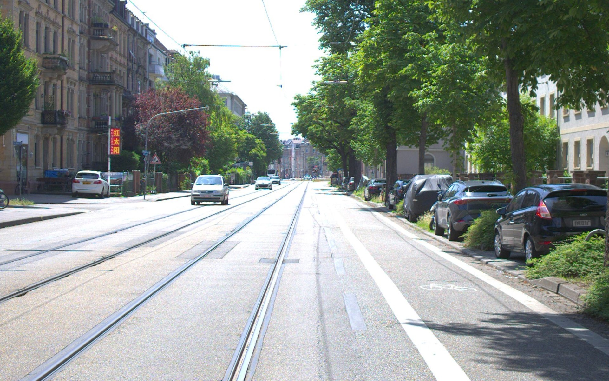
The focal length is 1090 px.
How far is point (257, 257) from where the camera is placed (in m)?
19.8

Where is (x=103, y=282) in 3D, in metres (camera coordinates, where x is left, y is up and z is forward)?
(2.66, -1.27, 14.54)

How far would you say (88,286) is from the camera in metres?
14.1

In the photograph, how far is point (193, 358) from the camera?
893cm

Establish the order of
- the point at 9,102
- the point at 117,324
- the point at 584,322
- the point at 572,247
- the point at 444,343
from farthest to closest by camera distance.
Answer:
the point at 9,102 → the point at 572,247 → the point at 584,322 → the point at 117,324 → the point at 444,343

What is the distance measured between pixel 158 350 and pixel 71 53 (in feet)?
210

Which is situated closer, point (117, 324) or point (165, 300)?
point (117, 324)

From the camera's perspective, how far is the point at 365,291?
14160 millimetres

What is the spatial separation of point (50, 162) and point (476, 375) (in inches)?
2560

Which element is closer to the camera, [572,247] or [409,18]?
[572,247]

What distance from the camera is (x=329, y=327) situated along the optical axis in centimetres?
1080

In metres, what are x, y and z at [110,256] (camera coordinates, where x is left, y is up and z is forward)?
(3.41, -1.23, 19.32)

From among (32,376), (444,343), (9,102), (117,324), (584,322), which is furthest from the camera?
(9,102)

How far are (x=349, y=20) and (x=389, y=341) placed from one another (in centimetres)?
4307

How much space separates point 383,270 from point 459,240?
1042 cm

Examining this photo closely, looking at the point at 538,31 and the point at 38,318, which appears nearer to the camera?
the point at 38,318

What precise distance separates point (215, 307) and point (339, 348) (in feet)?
9.53

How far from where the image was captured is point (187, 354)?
8.94 m

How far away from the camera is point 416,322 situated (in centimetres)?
1130

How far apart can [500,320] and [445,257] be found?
9613 millimetres

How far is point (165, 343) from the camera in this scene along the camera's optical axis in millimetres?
9650

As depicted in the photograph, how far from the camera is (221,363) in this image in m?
8.72

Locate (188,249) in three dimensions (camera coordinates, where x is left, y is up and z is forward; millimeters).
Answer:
(2207, -1208, 21013)
